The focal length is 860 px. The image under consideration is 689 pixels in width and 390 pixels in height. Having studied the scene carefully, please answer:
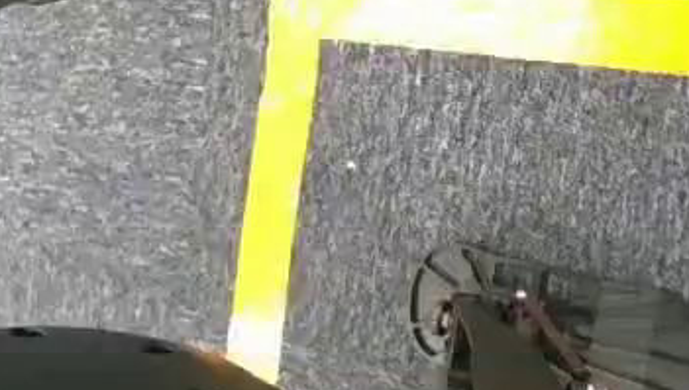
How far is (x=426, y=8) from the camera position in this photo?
83.1 cm

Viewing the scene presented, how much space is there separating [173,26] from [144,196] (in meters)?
0.204

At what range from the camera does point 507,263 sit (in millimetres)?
769

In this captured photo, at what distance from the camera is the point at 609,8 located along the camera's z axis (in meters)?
0.732

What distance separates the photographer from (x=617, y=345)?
2.318 feet

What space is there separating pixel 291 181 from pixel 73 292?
0.355m

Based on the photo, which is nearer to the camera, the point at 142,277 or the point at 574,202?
the point at 574,202

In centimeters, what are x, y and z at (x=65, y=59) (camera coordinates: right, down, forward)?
(-34.7, -17.1, 109.4)

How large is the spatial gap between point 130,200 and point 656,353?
0.632 metres

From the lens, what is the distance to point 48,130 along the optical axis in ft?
3.641

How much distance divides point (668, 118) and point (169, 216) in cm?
57.2

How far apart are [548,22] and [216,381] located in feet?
2.076

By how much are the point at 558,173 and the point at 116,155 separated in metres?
0.551

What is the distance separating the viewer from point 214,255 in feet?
3.198

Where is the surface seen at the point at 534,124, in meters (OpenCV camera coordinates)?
(0.175, -0.065, 0.769)

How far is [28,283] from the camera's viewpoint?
1133 millimetres

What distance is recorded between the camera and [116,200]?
1.051m

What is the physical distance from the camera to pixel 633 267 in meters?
0.720

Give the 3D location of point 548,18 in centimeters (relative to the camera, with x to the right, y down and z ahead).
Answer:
(18.7, -16.1, 76.2)

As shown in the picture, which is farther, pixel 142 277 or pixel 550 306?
pixel 142 277

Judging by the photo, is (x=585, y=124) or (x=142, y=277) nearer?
(x=585, y=124)
